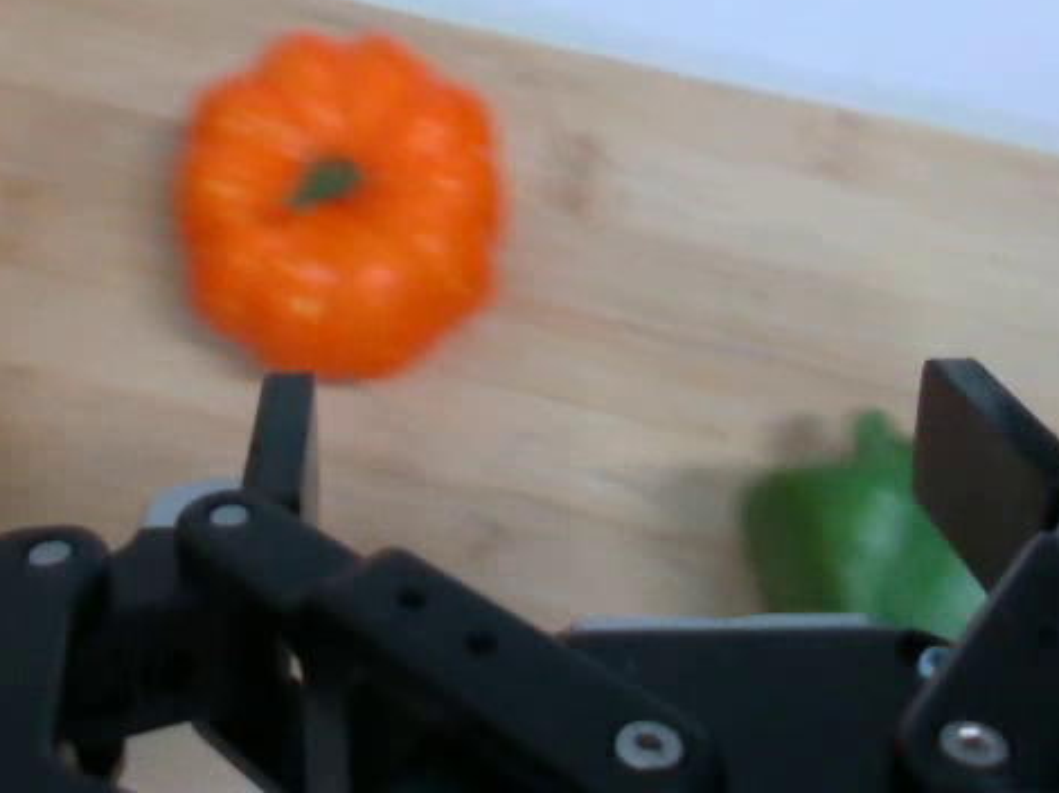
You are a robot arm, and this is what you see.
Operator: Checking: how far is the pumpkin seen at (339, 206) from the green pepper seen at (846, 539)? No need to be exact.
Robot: The distance is about 5 in.
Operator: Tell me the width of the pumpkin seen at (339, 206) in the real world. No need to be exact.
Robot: About 3 in across.
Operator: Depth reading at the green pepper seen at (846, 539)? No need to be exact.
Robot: The camera is 10 in from the green pepper seen at (846, 539).
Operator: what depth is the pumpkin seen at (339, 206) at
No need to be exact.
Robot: Estimated at 12 in.
